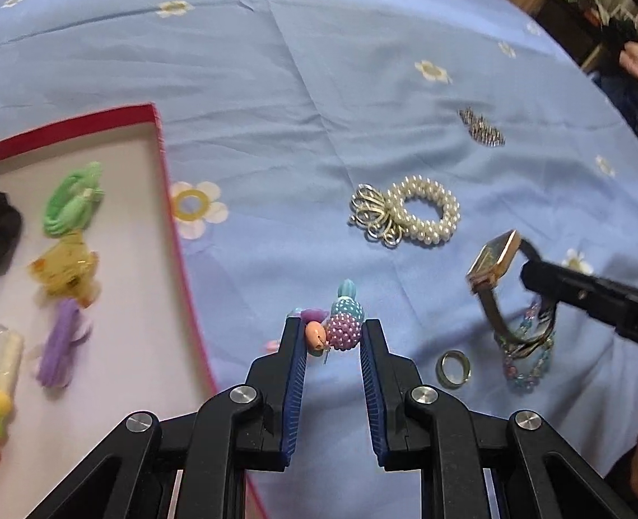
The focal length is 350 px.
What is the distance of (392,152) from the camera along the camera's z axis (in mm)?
275

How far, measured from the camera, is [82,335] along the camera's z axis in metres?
0.15

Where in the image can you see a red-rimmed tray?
(162,186)

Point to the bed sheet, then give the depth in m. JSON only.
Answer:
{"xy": [320, 69], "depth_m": 0.307}

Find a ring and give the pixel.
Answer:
(453, 368)

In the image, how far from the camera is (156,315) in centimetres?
17.0

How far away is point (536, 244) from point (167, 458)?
1.025 ft

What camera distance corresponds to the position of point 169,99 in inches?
9.70

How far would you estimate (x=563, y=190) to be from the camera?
32.3 centimetres

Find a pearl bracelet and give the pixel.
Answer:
(420, 214)

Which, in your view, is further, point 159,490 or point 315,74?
point 315,74

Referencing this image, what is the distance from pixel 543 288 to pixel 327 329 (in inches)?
5.23

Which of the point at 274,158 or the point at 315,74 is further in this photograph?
the point at 315,74

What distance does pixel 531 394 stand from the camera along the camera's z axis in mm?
194

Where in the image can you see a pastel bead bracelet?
(526,366)

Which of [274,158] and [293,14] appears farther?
[293,14]

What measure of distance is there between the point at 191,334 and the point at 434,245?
17.3 cm

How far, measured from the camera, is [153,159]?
0.22 m

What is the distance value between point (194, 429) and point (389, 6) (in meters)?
0.59

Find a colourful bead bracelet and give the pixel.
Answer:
[340,321]

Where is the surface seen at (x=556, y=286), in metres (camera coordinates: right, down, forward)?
(0.132, 0.017, 0.159)

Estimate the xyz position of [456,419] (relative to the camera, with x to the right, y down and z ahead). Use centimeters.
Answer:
(3.1, 3.7, 6.9)

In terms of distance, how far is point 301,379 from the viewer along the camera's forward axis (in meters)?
0.10
